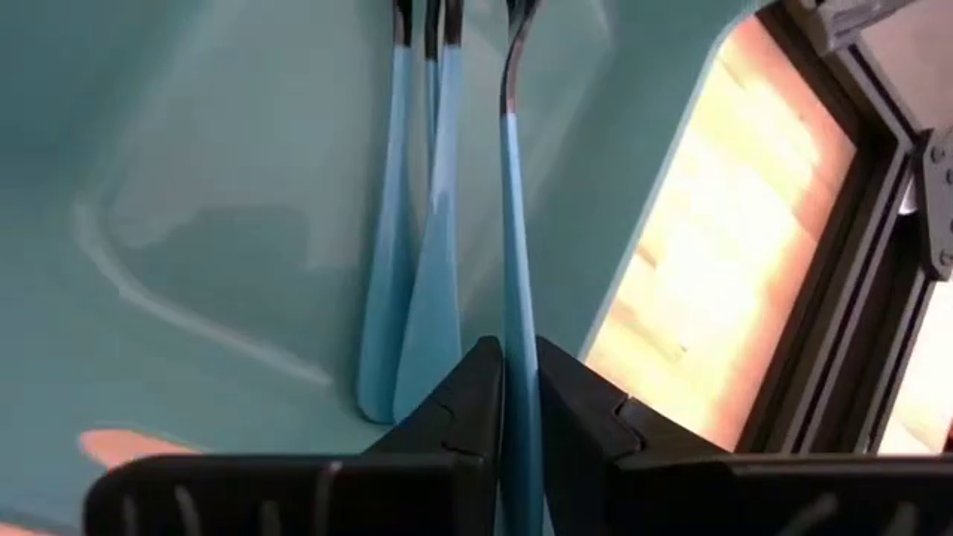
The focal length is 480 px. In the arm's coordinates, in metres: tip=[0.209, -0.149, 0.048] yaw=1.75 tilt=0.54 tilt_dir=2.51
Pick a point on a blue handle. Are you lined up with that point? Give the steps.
Blue handle: pixel (517, 350)
Where the gripper would land: (448, 328)
Error right in the image ≈ -0.009 m, ignoring height (the point only appears right of the landing spot because of the viewpoint)
Error up in the image ≈ 0.004 m
Image right, in the arm's axes = (cos(yaw), sin(yaw)) = (cos(1.75), sin(1.75)) = (-0.178, 0.984)
Image up, in the arm's axes = (-sin(yaw), cos(yaw)) = (-0.984, -0.178)
Move = error right · image right + error up · image up = -0.009 · (-0.178, 0.984) + 0.004 · (-0.984, -0.178) = (-0.002, -0.010) m
Target = tip + move = (0.209, -0.149) + (-0.002, -0.010) = (0.207, -0.159) m
Distance to move = √((-0.002)² + (-0.010)²) = 0.010 m
Lined up (within 0.02 m)? 0.010 < 0.02, so yes
